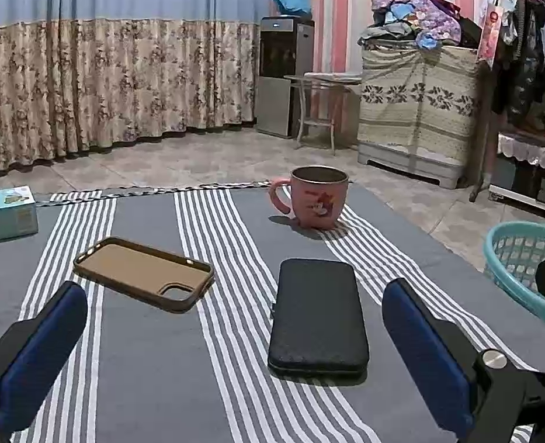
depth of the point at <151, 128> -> roughly 262 cm
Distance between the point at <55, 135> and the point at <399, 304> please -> roughly 250 cm
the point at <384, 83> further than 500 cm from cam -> no
